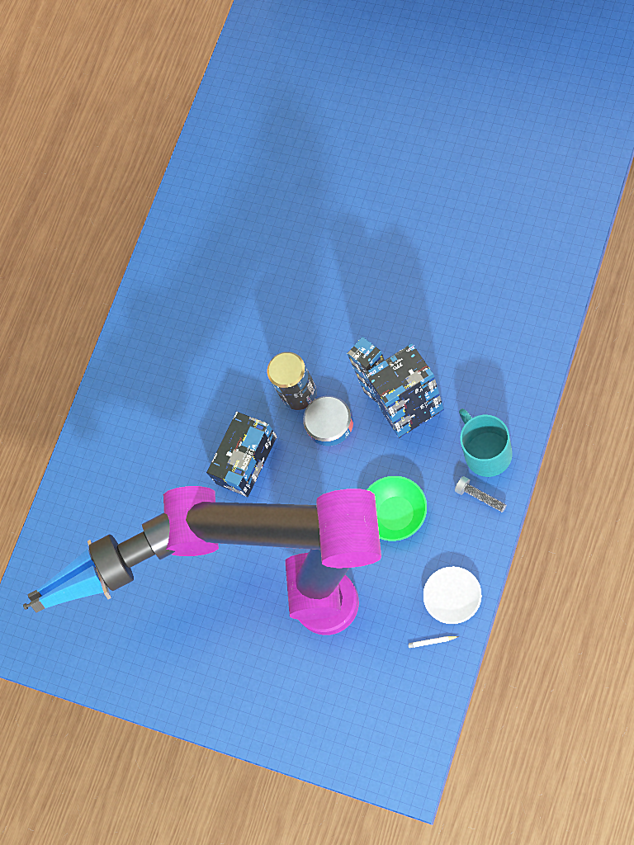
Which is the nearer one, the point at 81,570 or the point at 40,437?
the point at 81,570

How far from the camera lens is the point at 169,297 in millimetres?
2613

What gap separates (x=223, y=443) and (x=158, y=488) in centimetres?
16.3

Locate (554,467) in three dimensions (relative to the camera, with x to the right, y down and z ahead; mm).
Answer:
(528, 100, 3101)

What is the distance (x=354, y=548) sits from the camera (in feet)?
6.21

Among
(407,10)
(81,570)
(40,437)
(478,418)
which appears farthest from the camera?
(40,437)

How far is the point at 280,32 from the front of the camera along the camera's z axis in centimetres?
276.4

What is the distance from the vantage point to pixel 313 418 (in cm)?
244.1

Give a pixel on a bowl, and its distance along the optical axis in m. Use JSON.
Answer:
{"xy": [398, 507], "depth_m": 2.391}

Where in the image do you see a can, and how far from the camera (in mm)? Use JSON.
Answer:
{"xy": [328, 420], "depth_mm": 2435}

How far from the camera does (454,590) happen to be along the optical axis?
232.6 centimetres

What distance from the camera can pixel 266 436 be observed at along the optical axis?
2.43 metres

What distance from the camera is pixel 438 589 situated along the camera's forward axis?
7.643 feet

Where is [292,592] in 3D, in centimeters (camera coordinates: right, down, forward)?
(-3.9, 27.0, 221.0)

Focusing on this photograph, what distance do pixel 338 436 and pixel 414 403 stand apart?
162mm

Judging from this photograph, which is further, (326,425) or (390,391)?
(326,425)

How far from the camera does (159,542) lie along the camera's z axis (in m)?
2.16

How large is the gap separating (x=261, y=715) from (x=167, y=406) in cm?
58.9

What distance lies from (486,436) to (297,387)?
0.34 metres
